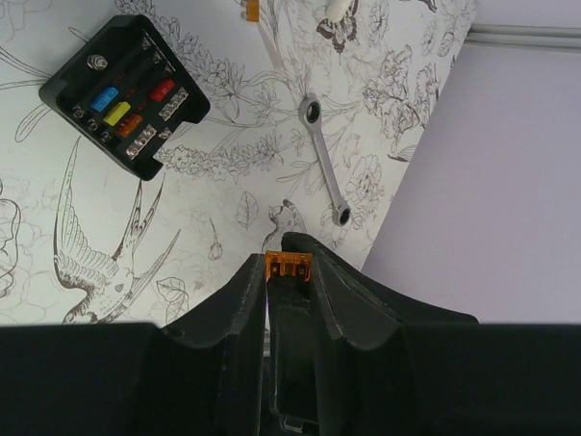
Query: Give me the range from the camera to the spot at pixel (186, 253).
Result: approximately 39.4 centimetres
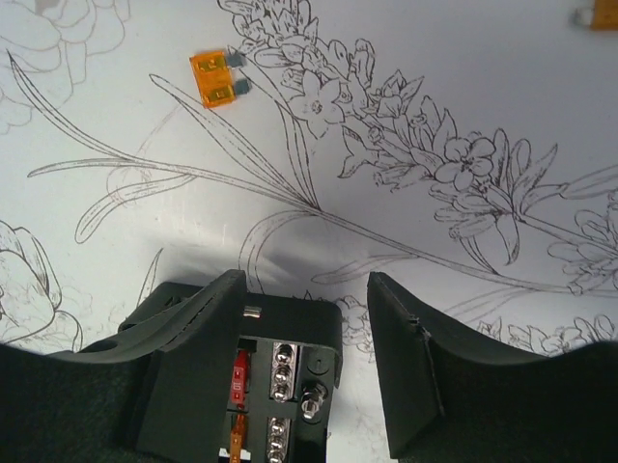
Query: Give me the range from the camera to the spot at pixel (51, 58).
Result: approximately 14.4 centimetres
